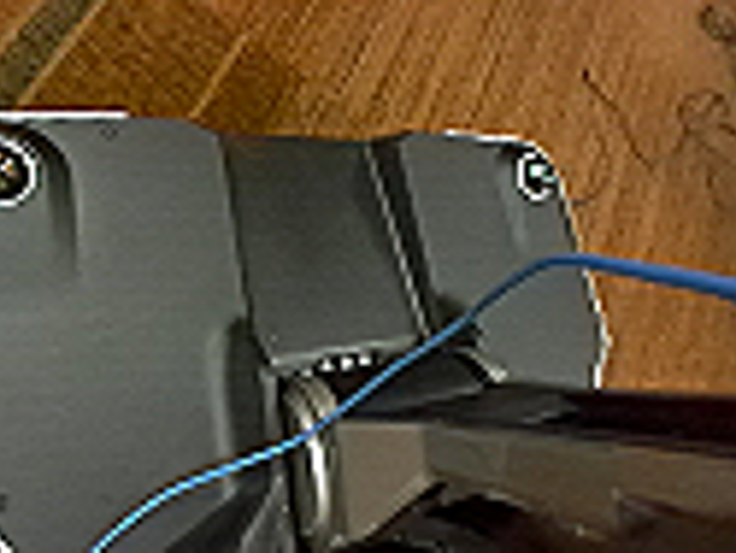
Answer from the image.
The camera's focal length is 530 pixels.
what depth is the point at column 179, row 414 at
Report lengths in centimetres. Round it. Spell it out.
Answer: forty centimetres
what depth is the point at column 50, row 191 at
Report lengths in centimetres. Round it. Spell it out.
Answer: forty centimetres
what depth is the point at column 644, row 197 at
Report lengths in centimetres. Round it. Spell it out.
Answer: one hundred fifteen centimetres
what depth is the point at column 156, row 67 at
Report lengths in centimetres. Round it. Spell it out.
Answer: seventy-three centimetres
what depth is the point at column 214, row 285 at
Report lengths in centimetres. Round it. Spell it out.
Answer: forty-three centimetres
what depth is the point at column 338, row 355 at
Report lengths in centimetres. Round it. Spell it out.
Answer: forty-nine centimetres
How far is the point at column 114, row 414 from me, looking through this camera, in centimetres? Round it. Spell it out.
Answer: thirty-eight centimetres
Q: distance between the point at column 214, row 285 and the point at column 114, row 414, in centimetres? Round it. Spell it out.
Answer: twelve centimetres
